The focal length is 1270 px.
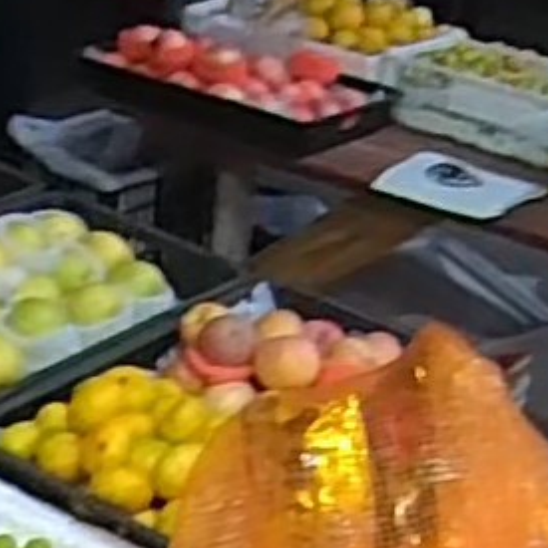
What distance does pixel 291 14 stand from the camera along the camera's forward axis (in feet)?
8.820

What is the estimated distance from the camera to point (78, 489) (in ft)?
4.072

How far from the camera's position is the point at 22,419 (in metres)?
1.313

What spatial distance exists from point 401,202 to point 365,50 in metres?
0.470

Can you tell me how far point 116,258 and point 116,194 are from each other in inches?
43.91

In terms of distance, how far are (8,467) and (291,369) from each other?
344 mm

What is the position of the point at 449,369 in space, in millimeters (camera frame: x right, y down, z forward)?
(156, 85, 1131)

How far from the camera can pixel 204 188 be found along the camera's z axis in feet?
9.249

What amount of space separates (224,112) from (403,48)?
42.6cm

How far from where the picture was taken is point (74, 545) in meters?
1.197

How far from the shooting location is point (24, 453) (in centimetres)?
128.2

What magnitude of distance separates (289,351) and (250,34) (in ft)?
4.253

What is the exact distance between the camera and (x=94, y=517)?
1.223m

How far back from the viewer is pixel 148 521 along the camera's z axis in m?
1.205

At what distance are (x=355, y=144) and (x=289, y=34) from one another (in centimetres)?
25.6

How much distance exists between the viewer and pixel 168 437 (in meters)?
1.304

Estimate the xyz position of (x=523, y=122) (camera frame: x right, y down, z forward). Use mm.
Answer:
(483, -291, 2509)

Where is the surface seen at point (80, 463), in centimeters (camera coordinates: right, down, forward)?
(-19.0, 18.6, 124.0)
